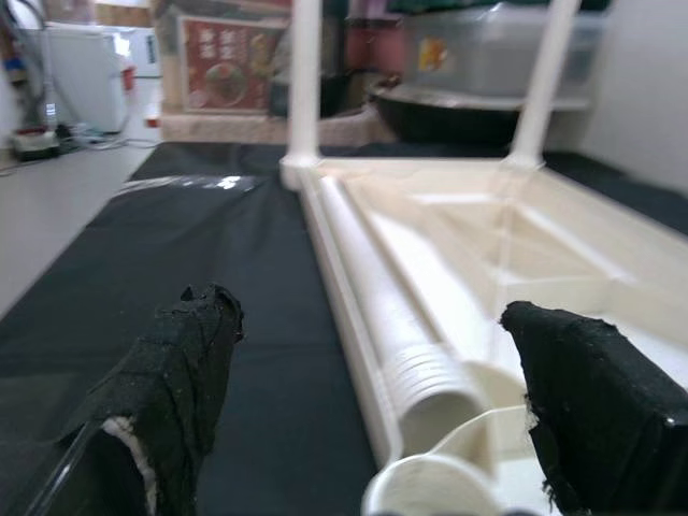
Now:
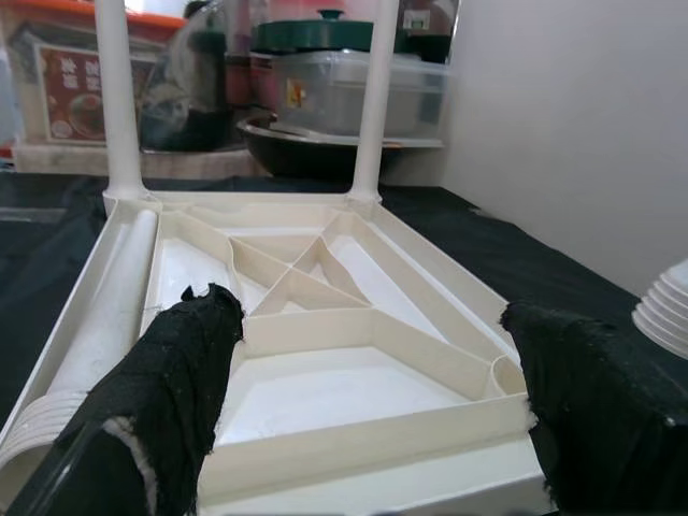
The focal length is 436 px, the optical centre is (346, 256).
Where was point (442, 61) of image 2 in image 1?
[598, 14]
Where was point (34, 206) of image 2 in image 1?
[217, 174]
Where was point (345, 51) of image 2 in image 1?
[499, 7]
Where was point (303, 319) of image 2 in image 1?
[549, 287]
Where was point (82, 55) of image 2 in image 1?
[219, 24]
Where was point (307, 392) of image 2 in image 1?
hidden
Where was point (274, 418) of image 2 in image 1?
hidden
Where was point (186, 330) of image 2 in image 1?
on the gripper
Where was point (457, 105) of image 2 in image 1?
[608, 63]
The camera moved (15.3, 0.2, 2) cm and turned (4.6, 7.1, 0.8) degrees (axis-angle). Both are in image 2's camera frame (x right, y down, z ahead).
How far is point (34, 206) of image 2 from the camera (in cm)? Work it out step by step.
Same point in image 1: (217, 174)
Lens distortion: small
Without the rotation = (217, 174) rotated by (-4.6, -7.1, -0.8) degrees = (157, 209)
Disparity in x = 157 - 34 = 123 px
Pixels from centre = 157 - 346 = -189 px
Depth = (focal length * move right - pixels from centre * move ahead) / disparity = (436 * 15.3 - (-189) * 2) / 123 = (6670.8 - (-378)) / 123 = 7048.8 / 123 = 57.3 cm
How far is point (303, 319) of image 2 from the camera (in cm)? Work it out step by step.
Same point in image 1: (549, 287)
Lens distortion: small
Without the rotation = (549, 287) rotated by (-4.6, -7.1, -0.8) degrees = (489, 318)
Disparity in x = 489 - 303 = 186 px
Pixels from centre = 489 - 346 = 143 px
Depth = (focal length * move right - pixels from centre * move ahead) / disparity = (436 * 15.3 - 143 * 2) / 186 = (6670.8 - 286) / 186 = 6384.8 / 186 = 34.3 cm
